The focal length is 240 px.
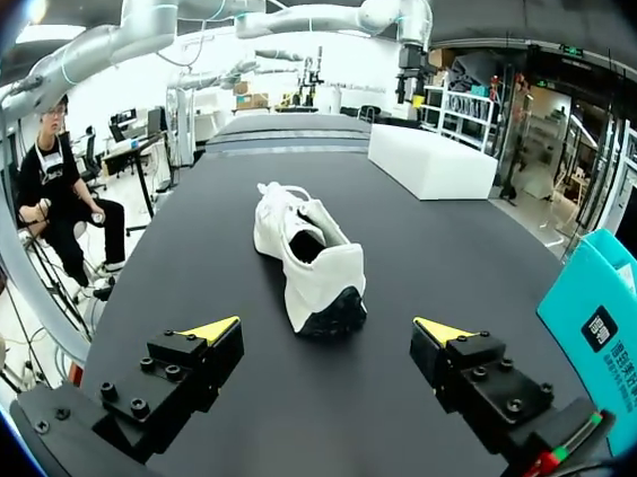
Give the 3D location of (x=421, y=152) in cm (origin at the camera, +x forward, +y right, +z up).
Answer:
(54.6, 26.7, 22.3)

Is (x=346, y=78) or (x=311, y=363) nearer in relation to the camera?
(x=311, y=363)

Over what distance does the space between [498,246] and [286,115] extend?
2287 millimetres

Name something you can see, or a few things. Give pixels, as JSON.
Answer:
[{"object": "sneaker", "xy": [306, 254]}]

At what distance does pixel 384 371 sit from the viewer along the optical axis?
22.3cm

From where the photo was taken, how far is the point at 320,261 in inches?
8.41

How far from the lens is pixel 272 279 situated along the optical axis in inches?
13.29

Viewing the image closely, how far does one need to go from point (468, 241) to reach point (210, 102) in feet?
15.159

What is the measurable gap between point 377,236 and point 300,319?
0.247 metres

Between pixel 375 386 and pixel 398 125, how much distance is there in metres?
3.823

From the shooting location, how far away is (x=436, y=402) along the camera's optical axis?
0.185 metres

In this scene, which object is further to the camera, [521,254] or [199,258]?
[521,254]

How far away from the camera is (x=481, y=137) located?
3022 millimetres

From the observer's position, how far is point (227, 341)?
9.8 centimetres

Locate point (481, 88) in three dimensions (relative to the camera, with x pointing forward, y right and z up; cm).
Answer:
(228.1, 231.3, 215.9)

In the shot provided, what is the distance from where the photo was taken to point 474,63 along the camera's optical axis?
2.156 metres

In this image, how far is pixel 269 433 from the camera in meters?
0.163

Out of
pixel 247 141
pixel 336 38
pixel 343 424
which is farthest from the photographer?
pixel 336 38
